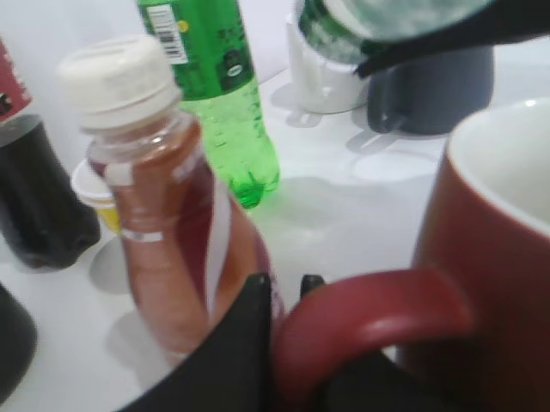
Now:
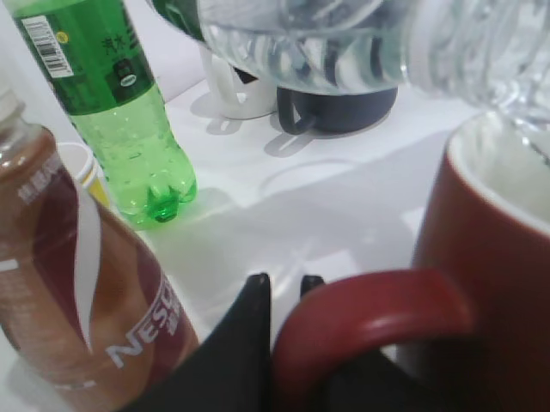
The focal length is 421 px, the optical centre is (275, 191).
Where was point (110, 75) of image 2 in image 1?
[220, 65]
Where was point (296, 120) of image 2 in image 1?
[383, 118]
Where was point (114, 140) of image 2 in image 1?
[213, 126]
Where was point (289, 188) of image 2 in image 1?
[373, 187]
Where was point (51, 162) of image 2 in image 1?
[198, 147]
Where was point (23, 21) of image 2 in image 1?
[148, 8]
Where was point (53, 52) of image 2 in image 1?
[171, 40]
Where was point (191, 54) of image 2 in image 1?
[274, 45]
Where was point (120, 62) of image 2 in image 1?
[230, 52]
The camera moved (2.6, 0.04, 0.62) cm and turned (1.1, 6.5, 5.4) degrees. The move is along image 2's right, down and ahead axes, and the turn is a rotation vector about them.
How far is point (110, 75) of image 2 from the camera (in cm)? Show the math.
Same point in image 1: (220, 65)
Lens distortion: small
With the camera's turn undone = (220, 65) rotated by (-1.1, -6.5, -5.4) degrees = (159, 79)
Parallax in x = 159 - 110 = 49 px
Pixels from centre = 159 - 275 = -116 px
Depth = (focal length × move right - pixels from centre × move ahead) / parallax = (421 × 2.6 - (-116) × 0.62) / 49 = (1094.6 - (-71.92)) / 49 = 1166.52 / 49 = 23.8 cm
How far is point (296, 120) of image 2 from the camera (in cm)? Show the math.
Same point in image 1: (383, 118)
Lens distortion: small
With the camera's turn undone = (383, 118) rotated by (-1.1, -6.5, -5.4) degrees = (326, 120)
Parallax in x = 326 - 296 = 30 px
Pixels from centre = 326 - 275 = 51 px
Depth = (focal length × move right - pixels from centre × move ahead) / parallax = (421 × 2.6 - 51 × 0.62) / 30 = (1094.6 - 31.62) / 30 = 1062.98 / 30 = 35.4 cm
